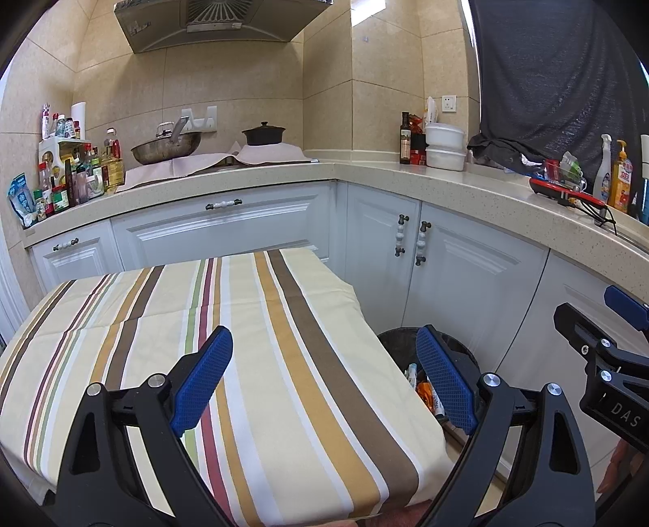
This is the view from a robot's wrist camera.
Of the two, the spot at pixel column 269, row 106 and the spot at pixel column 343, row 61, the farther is the spot at pixel column 269, row 106.
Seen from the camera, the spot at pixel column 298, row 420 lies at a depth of 20.5cm.
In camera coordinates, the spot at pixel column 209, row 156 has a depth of 72.4cm.
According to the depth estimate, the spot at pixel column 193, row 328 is 31.9cm from the camera.
